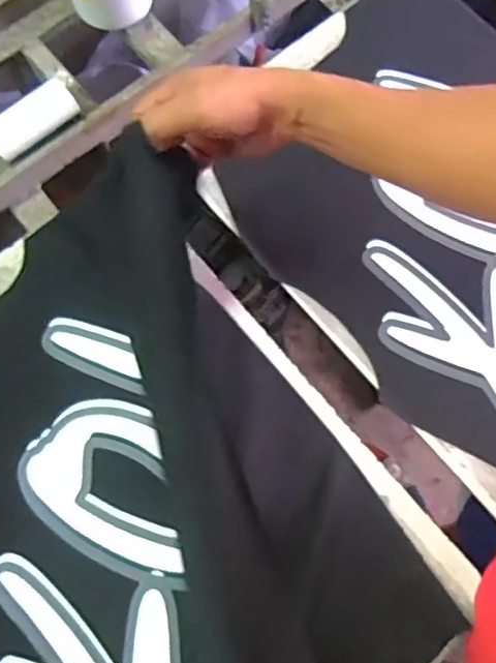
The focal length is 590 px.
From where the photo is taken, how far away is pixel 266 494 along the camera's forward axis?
1.785 feet

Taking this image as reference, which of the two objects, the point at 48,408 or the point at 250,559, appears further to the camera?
the point at 48,408

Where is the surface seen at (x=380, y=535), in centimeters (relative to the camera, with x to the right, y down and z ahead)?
(12.3, 18.4, 54.5)

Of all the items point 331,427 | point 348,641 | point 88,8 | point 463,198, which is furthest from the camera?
point 88,8

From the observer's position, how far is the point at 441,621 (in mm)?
525

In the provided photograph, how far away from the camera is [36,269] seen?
69.7 cm

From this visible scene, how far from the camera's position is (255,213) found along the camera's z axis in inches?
23.81

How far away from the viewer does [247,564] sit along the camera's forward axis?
52.7 cm

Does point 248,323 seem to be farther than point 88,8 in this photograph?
No

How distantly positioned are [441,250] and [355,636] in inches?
14.60

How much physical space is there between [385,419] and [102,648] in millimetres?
318

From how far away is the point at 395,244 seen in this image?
604 millimetres

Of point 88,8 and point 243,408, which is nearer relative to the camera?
point 243,408

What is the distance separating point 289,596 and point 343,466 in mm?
119

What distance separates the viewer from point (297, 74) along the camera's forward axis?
0.406 meters

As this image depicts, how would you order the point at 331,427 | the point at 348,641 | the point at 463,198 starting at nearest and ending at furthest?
the point at 463,198
the point at 348,641
the point at 331,427

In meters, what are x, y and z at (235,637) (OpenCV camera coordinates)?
(-0.009, 0.254, 0.518)

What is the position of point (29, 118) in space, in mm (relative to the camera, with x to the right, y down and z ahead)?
(-237, -233, 642)

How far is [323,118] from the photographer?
1.343ft

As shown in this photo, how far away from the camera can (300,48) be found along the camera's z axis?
662mm

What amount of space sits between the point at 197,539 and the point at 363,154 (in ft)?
1.166

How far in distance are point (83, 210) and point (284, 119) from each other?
344 mm

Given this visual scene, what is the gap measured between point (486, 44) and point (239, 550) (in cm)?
63.6
